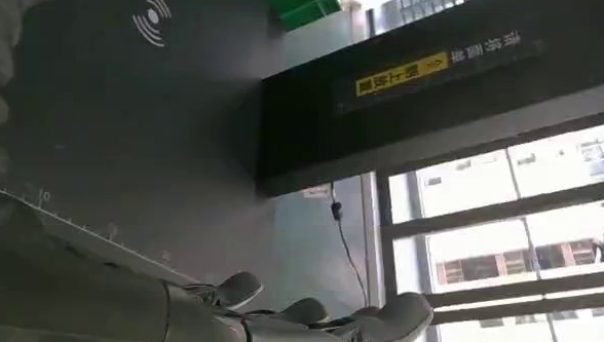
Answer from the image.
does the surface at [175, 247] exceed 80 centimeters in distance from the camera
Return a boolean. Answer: false
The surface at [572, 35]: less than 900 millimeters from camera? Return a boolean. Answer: true
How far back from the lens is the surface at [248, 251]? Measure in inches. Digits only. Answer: 16.9
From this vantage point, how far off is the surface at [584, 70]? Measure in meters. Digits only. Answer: 0.341
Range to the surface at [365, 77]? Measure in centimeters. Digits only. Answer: 45.4
